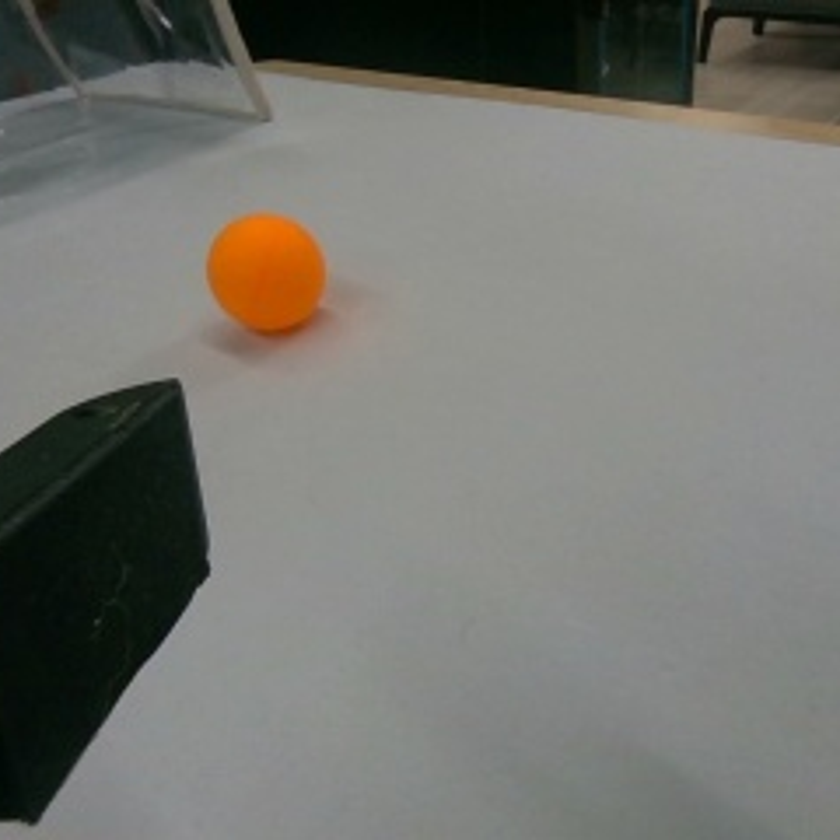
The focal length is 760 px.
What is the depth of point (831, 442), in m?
0.203
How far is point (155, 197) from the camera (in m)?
0.398
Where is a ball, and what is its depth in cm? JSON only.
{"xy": [267, 267], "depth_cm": 25.2}
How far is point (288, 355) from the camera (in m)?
0.261
